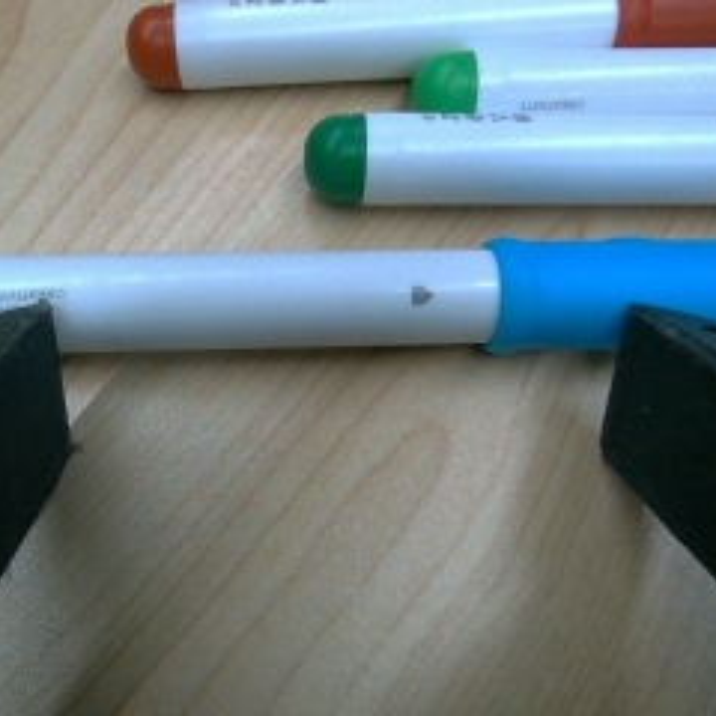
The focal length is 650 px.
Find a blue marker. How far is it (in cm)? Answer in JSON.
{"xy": [514, 293], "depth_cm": 9.2}
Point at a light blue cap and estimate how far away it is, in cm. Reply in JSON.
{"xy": [571, 281], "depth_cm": 9.3}
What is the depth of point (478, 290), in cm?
9.2
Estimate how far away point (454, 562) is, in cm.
9.2
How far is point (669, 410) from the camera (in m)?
0.074
